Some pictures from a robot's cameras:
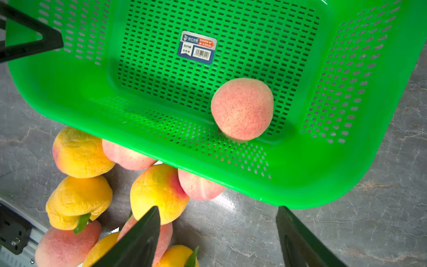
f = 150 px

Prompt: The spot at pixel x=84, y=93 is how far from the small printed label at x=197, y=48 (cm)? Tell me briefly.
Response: 16.7 cm or so.

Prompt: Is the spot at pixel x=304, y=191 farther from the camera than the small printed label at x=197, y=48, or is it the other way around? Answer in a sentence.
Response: The small printed label at x=197, y=48 is further.

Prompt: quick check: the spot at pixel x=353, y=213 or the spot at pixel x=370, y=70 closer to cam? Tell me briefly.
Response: Looks like the spot at pixel x=370, y=70.

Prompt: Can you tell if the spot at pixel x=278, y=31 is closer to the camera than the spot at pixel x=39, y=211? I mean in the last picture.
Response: yep

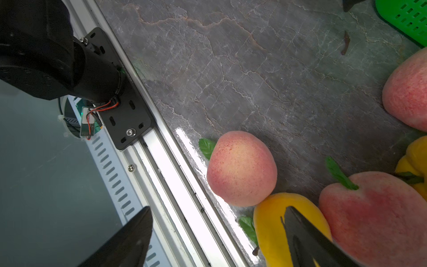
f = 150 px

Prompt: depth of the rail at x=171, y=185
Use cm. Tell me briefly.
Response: Maybe 22.1 cm.

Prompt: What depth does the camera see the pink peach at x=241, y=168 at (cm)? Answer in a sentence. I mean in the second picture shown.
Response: The pink peach at x=241, y=168 sits about 13.5 cm away.

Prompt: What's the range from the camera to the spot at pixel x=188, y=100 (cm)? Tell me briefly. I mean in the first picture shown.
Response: Roughly 23.4 cm from the viewpoint.

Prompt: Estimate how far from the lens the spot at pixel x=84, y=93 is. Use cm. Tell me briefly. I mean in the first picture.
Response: 20.1 cm or so.

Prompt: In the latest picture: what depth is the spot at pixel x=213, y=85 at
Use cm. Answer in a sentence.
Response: I'd say 22.7 cm.

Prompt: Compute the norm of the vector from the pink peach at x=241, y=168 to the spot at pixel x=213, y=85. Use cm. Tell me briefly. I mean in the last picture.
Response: 13.6 cm or so.

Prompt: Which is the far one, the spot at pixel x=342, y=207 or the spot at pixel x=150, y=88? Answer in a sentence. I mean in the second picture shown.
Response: It's the spot at pixel x=150, y=88.

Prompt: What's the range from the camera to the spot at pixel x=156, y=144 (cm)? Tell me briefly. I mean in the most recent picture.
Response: Roughly 23.2 cm.

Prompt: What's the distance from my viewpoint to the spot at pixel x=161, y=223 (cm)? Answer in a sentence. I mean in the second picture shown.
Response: I'd say 21.6 cm.

